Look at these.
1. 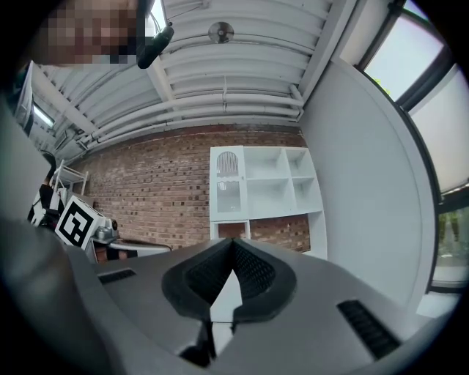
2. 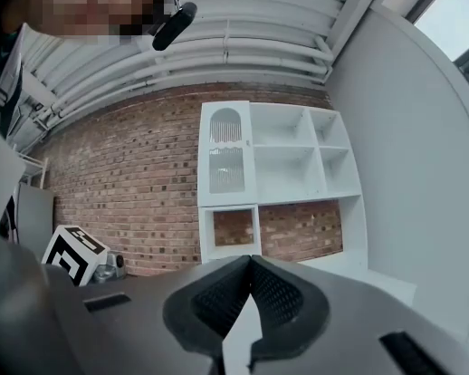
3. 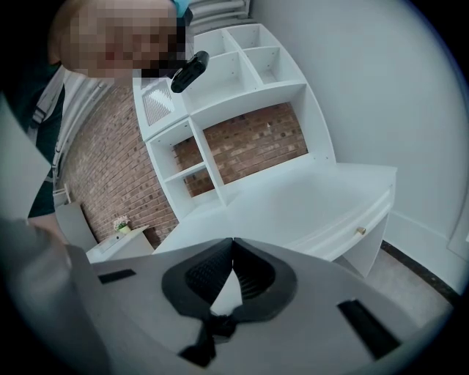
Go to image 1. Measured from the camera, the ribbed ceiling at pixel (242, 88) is 1.23 metres away.
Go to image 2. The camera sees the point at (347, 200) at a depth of 0.76 metres.
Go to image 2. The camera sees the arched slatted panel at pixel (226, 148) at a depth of 0.71 metres.
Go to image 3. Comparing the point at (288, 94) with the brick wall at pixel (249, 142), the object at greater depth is the brick wall at pixel (249, 142).
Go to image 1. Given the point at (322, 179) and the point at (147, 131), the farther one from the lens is the point at (147, 131).
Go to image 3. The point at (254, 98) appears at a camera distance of 0.51 metres.
